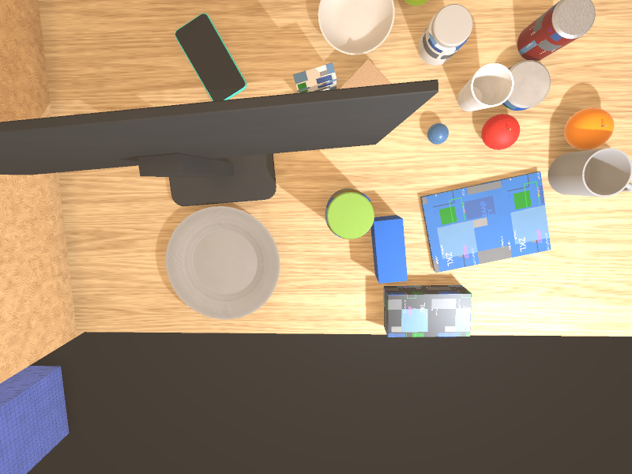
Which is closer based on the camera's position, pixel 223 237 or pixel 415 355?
pixel 223 237

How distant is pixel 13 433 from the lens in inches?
61.60

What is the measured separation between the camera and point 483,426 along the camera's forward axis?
1783mm

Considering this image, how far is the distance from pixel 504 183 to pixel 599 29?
0.33m

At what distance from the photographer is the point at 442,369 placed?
1.75m

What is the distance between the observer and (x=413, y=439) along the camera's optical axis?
1.81 meters

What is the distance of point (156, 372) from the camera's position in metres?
1.82

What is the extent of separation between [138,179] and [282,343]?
1.19m

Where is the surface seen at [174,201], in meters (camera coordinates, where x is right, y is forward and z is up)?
(-0.294, 0.771, 0.073)

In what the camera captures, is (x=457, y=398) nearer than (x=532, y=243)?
No

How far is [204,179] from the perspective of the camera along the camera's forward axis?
2.494 ft

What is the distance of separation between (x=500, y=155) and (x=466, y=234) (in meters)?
0.17

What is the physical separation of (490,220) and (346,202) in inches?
12.57

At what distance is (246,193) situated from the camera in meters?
0.76

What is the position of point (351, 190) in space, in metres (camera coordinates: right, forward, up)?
(0.061, 0.647, 0.081)

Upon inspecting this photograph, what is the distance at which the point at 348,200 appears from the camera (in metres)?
0.63

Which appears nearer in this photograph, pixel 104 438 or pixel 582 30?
pixel 582 30
